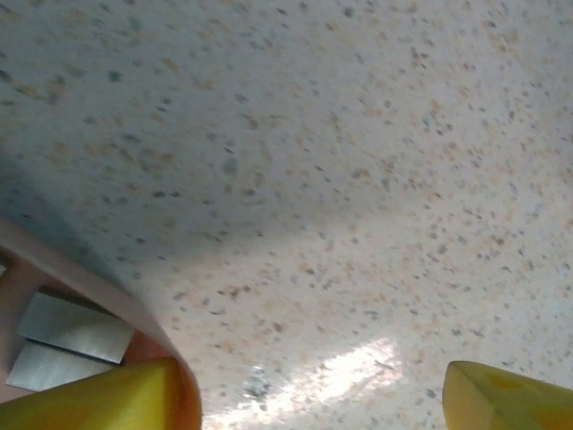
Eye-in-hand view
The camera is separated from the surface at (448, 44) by 15 centimeters.
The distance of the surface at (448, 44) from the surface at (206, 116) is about 9 centimeters.
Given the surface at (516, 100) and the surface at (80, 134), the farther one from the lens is the surface at (516, 100).
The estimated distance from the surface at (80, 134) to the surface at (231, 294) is 6 centimeters.
